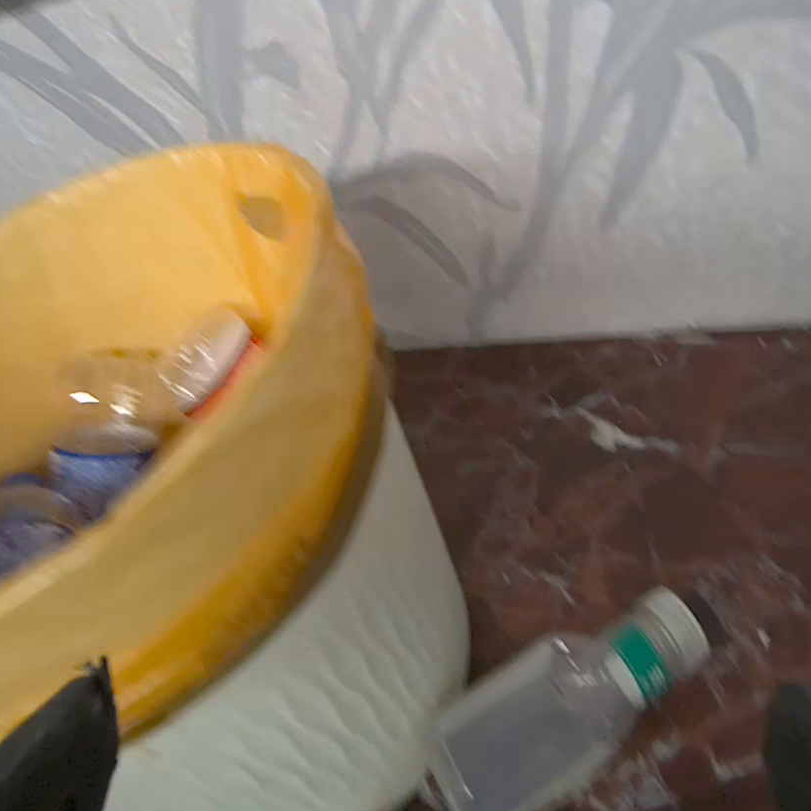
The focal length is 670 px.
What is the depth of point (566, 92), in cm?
48.4
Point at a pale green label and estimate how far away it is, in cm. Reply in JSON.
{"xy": [637, 650], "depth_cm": 36.4}
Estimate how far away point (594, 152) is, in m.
0.510
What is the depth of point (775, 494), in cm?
44.3
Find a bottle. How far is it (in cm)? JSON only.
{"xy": [538, 728], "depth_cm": 33.6}
